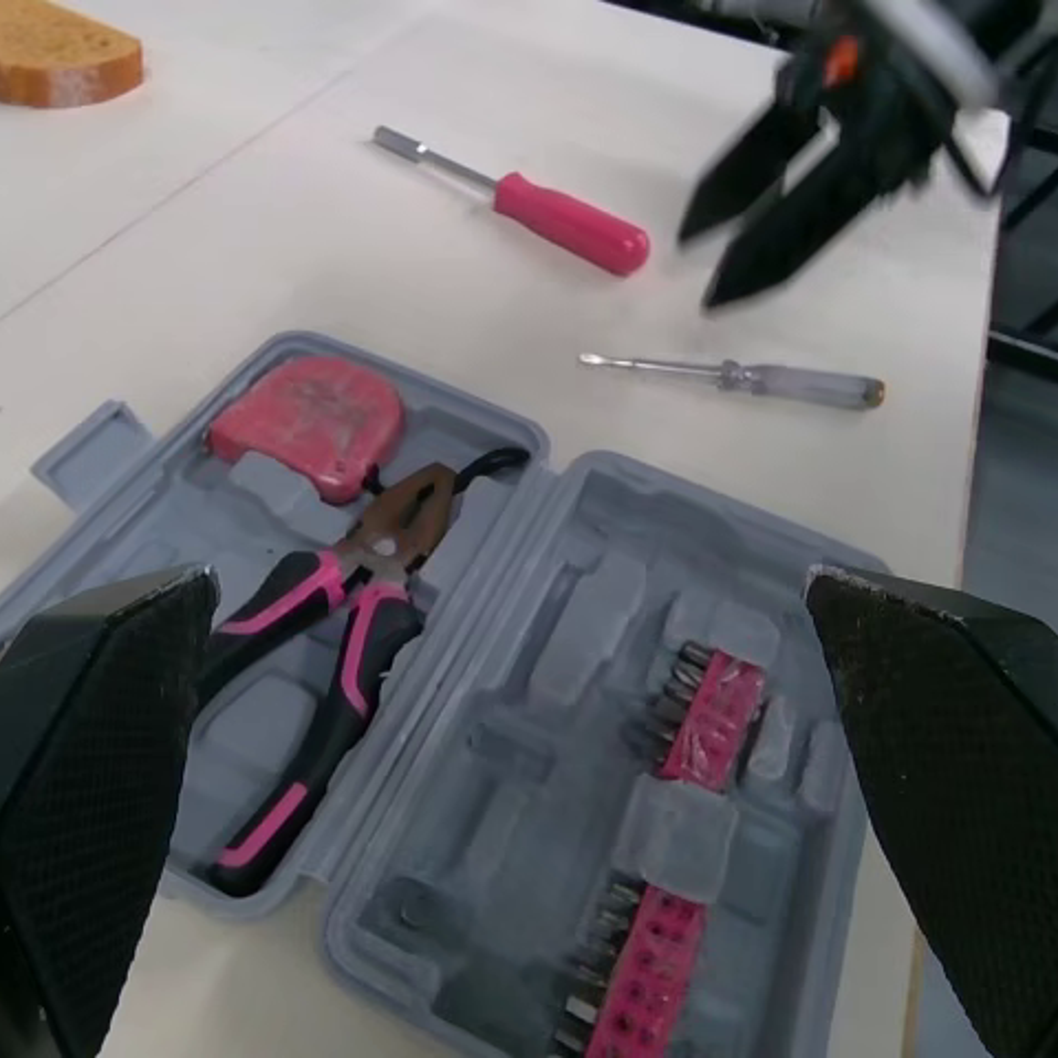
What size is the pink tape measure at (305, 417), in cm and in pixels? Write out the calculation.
Actual size ≈ 5.9 cm
Edges: (245, 392), (391, 453)
Apparent size = √((391 − 245)² + (453 − 392)²) = 158 px
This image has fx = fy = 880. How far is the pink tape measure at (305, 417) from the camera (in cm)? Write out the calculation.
Depth = focal length × actual size / apparent size = 880 × 5.9 / 158 = 32.9 cm
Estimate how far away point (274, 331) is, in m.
0.373
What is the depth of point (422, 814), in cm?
23.7
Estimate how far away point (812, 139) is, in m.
0.333
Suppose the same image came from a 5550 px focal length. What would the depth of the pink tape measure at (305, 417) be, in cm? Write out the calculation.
Depth = focal length × actual size / apparent size = 5550 × 5.9 / 158 = 207.2 cm
